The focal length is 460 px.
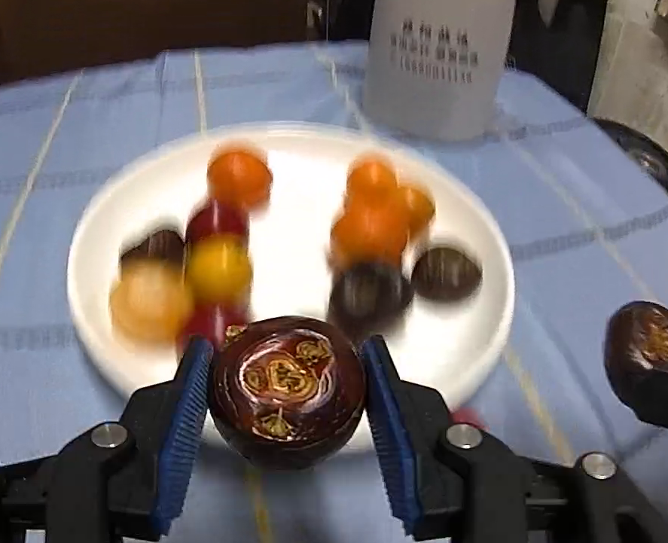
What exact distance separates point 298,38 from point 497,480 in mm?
1194

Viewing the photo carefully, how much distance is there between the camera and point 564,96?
1.331 metres

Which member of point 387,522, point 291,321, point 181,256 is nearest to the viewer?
point 291,321

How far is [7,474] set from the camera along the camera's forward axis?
0.205 feet

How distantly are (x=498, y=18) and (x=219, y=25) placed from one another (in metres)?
0.848

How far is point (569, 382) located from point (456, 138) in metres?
0.263

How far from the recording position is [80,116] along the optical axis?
16.05 inches

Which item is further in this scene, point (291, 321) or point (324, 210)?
point (324, 210)

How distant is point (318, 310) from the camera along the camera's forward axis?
0.260m

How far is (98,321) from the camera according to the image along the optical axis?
20.3 centimetres

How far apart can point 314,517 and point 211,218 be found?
0.166 metres

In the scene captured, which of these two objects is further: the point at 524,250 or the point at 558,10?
the point at 558,10

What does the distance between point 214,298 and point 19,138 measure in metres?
0.321

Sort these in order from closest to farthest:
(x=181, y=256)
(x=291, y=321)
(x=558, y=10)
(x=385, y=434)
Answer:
(x=385, y=434), (x=291, y=321), (x=181, y=256), (x=558, y=10)

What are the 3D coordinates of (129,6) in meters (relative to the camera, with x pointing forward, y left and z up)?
(0.870, 0.466, 0.613)

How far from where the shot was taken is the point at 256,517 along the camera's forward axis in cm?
18.0

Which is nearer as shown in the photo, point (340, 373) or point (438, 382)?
point (340, 373)

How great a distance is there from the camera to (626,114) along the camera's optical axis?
1326 mm

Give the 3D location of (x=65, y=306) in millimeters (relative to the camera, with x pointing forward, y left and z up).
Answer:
(244, 160, -23)

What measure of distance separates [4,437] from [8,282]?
0.115m

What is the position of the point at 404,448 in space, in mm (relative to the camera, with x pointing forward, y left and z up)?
(82, -14, -33)

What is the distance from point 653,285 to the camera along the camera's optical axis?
12.22 inches

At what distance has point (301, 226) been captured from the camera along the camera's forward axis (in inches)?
12.19
